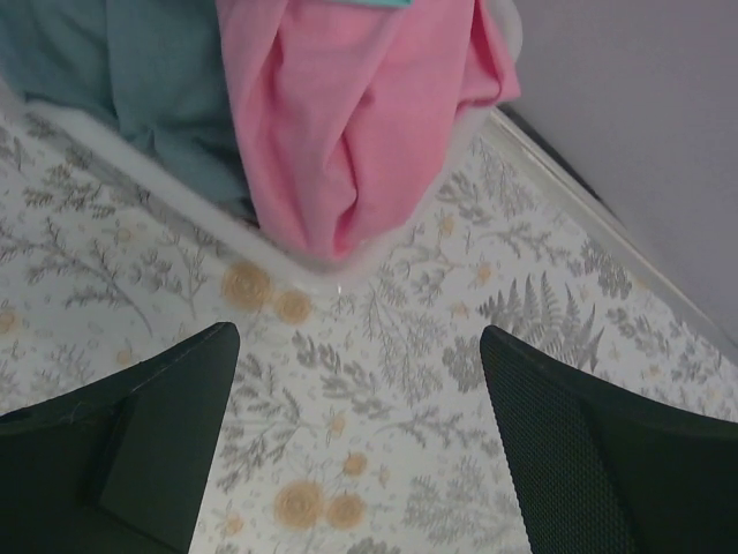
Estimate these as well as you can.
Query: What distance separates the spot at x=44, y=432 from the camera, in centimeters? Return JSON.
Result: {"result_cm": 6.2}
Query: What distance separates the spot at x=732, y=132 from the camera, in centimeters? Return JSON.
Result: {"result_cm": 34.0}
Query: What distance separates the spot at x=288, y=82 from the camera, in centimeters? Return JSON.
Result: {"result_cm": 22.5}
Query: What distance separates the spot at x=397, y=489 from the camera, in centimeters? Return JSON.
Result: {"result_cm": 39.0}
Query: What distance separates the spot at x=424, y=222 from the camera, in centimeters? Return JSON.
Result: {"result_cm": 41.1}
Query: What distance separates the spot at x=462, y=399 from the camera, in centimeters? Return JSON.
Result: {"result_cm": 41.5}
